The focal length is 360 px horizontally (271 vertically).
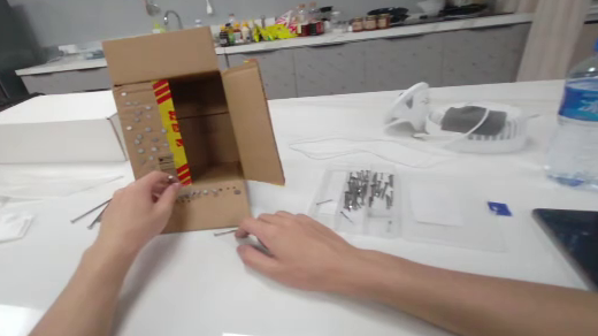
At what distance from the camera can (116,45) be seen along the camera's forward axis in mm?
411

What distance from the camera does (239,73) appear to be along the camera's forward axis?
419 millimetres

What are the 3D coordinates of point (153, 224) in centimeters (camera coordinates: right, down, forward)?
(-15.7, 8.3, 38.2)

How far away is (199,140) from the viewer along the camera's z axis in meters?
0.60

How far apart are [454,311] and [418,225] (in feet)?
0.56

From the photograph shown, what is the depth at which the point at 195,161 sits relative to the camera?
595 mm

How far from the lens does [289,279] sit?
1.171 feet

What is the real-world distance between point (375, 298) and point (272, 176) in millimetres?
189

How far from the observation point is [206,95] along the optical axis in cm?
59.1

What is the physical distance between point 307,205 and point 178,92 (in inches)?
12.87

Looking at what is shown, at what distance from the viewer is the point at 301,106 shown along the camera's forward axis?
3.024 ft

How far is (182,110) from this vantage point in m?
0.59

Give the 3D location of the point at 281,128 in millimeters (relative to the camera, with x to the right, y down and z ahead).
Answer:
(-41, -118, 812)

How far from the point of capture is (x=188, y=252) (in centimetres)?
42.2

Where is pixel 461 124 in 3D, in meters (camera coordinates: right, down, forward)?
(0.247, -0.095, 0.639)
